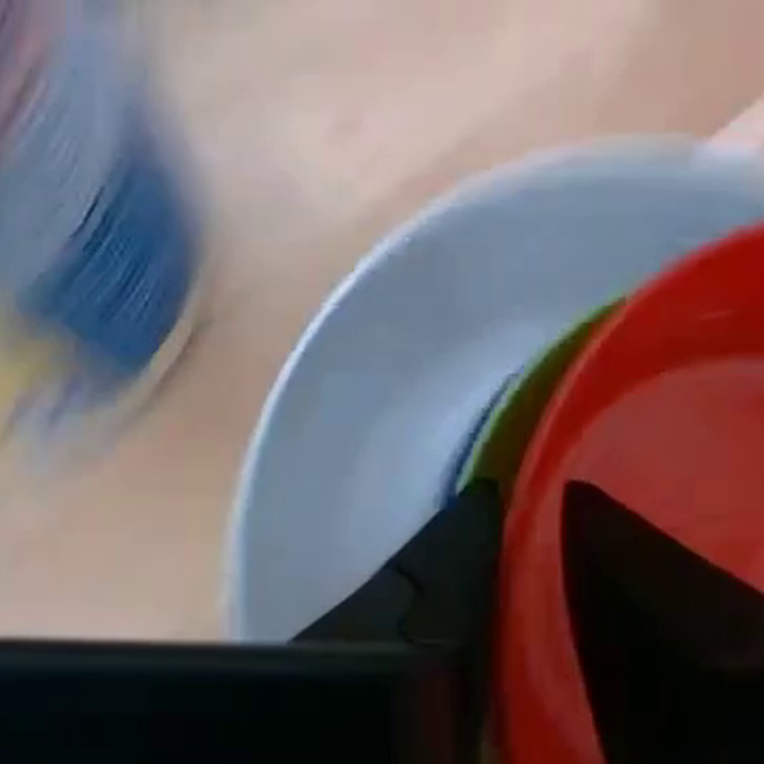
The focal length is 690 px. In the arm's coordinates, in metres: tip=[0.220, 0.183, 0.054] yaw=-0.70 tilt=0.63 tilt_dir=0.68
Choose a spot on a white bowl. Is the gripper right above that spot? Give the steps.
White bowl: pixel (557, 230)
Going straight down, the gripper lands at: (469, 535)
Offset right in the picture ≈ 0.022 m
Offset up in the picture ≈ 0.079 m
Picture right, in the arm's axes = (cos(yaw), sin(yaw)) = (cos(-0.70), sin(-0.70)) = (0.765, -0.644)
Picture up, in the arm's axes = (-sin(yaw), cos(yaw)) = (0.644, 0.765)
Move = offset right × picture right + offset up × picture up = 0.022 × (0.765, -0.644) + 0.079 × (0.644, 0.765) = (0.068, 0.046) m
Target = tip + move = (0.220, 0.183) + (0.068, 0.046) = (0.288, 0.229) m
Distance to move = √(0.068² + 0.046²) = 0.082 m
Lined up (within 0.02 m)? 0.082 ≥ 0.02, so no
